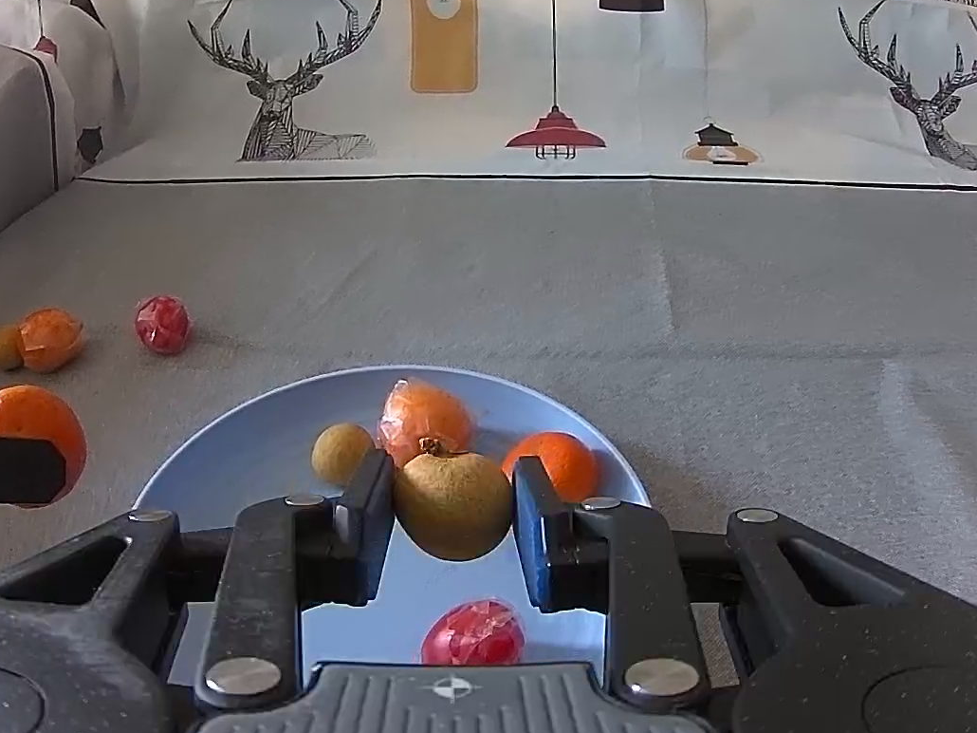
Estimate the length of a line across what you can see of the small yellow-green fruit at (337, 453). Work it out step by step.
Real size ~ 2.7 cm
Endpoints: (320, 478), (357, 425)
Apparent size = sqrt((357 - 320)**2 + (478 - 425)**2) = 65 px
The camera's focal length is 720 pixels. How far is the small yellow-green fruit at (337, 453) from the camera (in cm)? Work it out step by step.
Distance from the camera = focal length * real size / apparent size = 720 * 2.7 / 65 = 29.9 cm
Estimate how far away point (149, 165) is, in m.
0.605
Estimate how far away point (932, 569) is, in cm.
22.4
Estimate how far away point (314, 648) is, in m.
0.227
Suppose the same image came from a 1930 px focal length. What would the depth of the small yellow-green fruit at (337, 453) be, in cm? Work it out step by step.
Distance from the camera = focal length * real size / apparent size = 1930 * 2.7 / 65 = 80.2 cm
